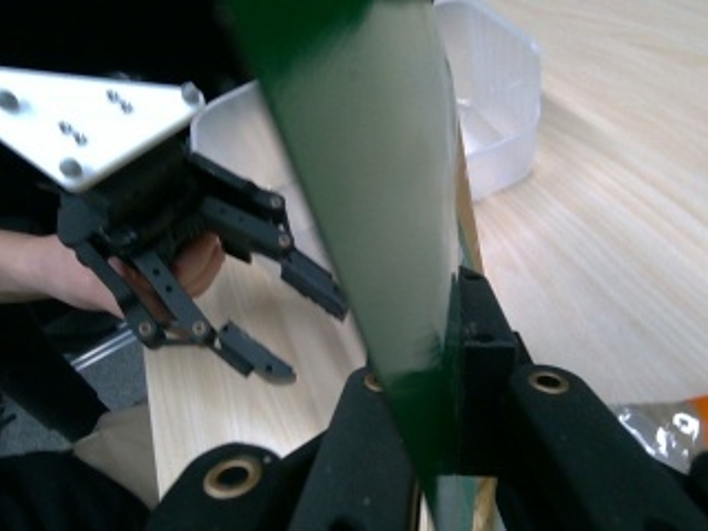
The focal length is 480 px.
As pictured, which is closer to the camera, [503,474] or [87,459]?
[503,474]

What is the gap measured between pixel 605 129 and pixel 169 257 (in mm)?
322

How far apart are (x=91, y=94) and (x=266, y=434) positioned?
20.4cm

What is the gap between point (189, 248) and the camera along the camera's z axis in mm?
266

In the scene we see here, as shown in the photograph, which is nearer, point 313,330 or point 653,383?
point 653,383

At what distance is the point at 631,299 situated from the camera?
0.865ft

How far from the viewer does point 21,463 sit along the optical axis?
39.6 cm

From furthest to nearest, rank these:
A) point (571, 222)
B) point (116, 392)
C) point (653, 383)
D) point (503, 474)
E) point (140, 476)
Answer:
point (116, 392) → point (140, 476) → point (571, 222) → point (653, 383) → point (503, 474)

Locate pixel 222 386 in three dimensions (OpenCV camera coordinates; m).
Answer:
(-0.088, 0.081, 0.330)

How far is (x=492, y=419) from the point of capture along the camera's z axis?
7.7 centimetres

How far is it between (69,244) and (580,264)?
278 mm

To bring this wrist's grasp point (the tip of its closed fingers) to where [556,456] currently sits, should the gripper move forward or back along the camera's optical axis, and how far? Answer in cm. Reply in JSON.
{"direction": "back", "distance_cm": 5.7}

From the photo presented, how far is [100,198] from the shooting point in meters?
0.210

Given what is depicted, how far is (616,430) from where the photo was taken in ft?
0.190

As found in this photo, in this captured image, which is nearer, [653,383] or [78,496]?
[653,383]

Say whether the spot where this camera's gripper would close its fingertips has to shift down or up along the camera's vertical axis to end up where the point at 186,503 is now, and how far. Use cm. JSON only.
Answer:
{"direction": "down", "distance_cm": 1.8}

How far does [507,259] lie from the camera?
0.312m

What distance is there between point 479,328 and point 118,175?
0.188 m

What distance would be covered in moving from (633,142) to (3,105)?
0.368 m

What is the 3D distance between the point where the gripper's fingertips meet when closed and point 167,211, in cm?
16.9

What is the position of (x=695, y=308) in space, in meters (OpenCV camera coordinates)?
(0.186, 0.024, 0.248)

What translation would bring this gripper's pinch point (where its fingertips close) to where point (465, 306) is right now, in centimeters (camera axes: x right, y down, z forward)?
(0.4, -0.1, -2.2)

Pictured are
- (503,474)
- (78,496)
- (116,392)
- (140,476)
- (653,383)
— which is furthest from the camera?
(116,392)

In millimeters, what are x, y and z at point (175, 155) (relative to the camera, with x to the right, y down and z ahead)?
(-84, -52, 235)

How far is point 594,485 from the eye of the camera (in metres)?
0.049

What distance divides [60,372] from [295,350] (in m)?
0.372

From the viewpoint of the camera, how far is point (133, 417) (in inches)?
17.22
